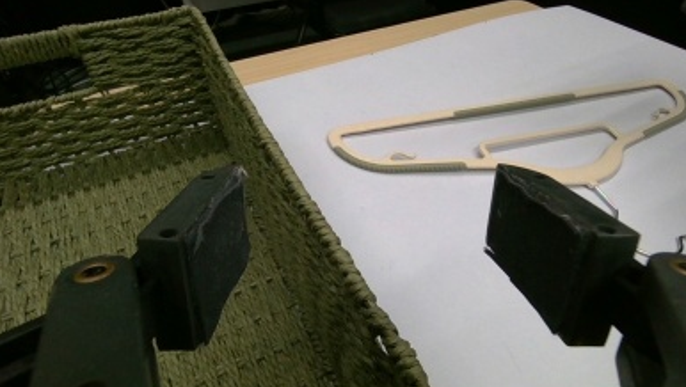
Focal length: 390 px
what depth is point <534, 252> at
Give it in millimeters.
The camera sees point <534, 252> at a depth of 85 millimeters.
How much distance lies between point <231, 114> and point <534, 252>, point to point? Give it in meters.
A straight line from point <231, 114> to point <534, 252> would be 0.225 meters long.
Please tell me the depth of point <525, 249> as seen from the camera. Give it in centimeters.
The range from the camera to point <525, 249> is 8.9 centimeters.
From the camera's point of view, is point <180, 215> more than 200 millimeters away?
no
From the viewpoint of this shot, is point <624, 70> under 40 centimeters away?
no
